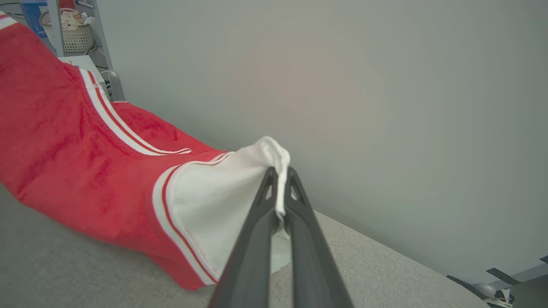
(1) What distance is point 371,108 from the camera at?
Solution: 31.6 cm
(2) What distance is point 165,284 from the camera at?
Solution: 18.7 cm
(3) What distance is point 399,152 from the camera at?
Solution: 33.1 cm
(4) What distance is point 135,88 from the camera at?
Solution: 61.2 cm
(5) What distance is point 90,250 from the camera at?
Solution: 19.0 cm
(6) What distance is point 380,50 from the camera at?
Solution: 27.2 cm
